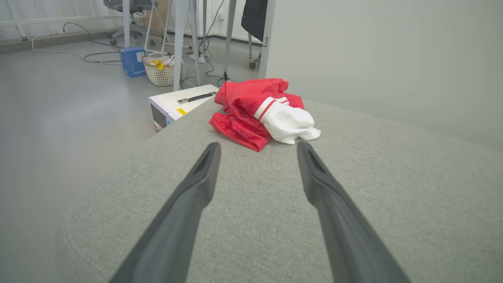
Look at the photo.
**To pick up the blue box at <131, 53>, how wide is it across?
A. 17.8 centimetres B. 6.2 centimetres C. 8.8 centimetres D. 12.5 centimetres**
D

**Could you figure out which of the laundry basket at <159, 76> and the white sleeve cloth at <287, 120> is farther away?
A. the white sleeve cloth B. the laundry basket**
B

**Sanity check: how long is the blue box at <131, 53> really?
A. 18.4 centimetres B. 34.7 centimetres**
A

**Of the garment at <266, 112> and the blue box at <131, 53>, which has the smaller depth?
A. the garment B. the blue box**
A

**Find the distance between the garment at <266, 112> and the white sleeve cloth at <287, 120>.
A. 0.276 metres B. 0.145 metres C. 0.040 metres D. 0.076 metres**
C

